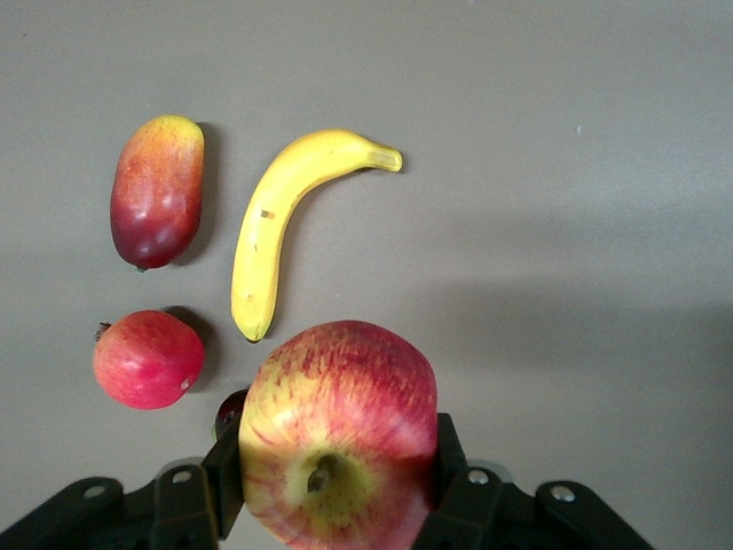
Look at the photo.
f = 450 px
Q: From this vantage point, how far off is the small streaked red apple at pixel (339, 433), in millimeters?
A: That's 118 millimeters.
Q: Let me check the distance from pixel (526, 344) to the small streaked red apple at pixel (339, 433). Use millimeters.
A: ~284 millimeters
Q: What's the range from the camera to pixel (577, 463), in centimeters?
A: The camera is 37.4 centimeters from pixel (577, 463).
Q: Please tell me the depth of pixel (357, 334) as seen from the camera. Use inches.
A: Roughly 5.4 inches.
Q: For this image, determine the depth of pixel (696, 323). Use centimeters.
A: Roughly 35.1 centimeters.
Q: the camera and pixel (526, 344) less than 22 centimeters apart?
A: No.
